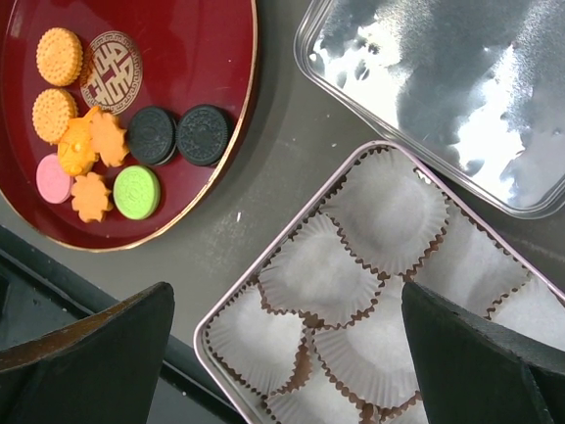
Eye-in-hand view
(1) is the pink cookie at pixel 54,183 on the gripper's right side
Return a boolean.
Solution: False
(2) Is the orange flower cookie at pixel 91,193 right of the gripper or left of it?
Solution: Left.
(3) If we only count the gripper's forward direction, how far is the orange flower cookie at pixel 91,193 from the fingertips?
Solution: Approx. 15.6 cm.
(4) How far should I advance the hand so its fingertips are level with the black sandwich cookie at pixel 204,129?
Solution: Approx. 16.2 cm.
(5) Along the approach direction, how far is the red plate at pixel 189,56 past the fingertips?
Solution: Approx. 21.8 cm.
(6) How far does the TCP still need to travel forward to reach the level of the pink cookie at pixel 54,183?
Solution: Approx. 18.2 cm.
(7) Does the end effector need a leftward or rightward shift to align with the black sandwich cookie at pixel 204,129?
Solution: Left.
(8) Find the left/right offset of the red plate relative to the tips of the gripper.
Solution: Left: 7.9 cm.
